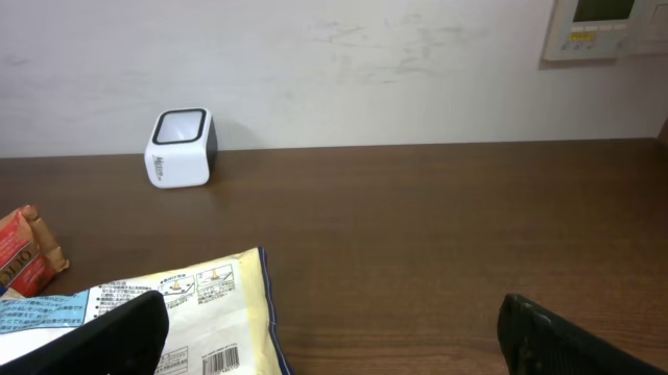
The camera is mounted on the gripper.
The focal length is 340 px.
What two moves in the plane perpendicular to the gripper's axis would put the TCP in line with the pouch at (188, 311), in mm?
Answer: left: 114 millimetres, down: 130 millimetres
